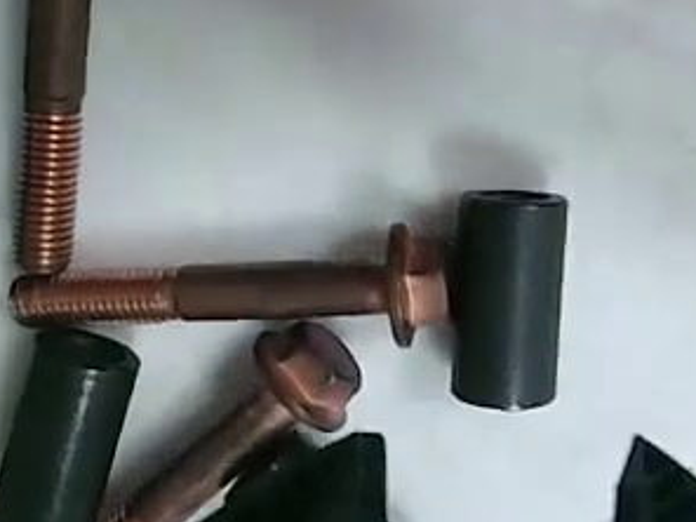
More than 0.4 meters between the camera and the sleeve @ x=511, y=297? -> no
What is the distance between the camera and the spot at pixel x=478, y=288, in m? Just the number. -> 0.170
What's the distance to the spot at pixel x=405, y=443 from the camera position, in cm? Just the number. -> 19.0
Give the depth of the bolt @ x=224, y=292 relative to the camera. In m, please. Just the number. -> 0.177
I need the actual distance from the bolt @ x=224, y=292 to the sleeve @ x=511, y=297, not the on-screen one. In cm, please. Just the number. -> 4.7
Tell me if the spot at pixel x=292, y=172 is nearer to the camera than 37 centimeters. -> yes
